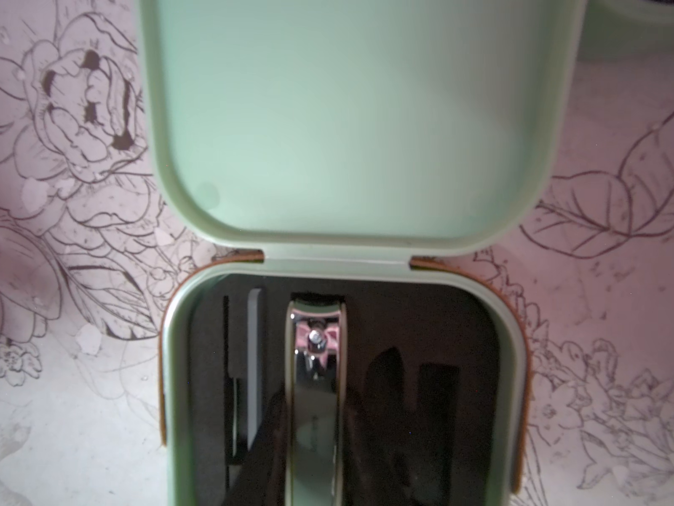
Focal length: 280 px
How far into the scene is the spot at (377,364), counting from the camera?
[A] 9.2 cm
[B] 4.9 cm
[A]
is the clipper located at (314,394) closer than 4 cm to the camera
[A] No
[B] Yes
[A]
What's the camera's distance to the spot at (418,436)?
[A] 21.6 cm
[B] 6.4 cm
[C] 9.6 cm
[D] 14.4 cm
[C]
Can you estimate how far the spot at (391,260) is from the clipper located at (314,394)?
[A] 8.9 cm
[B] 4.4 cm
[B]
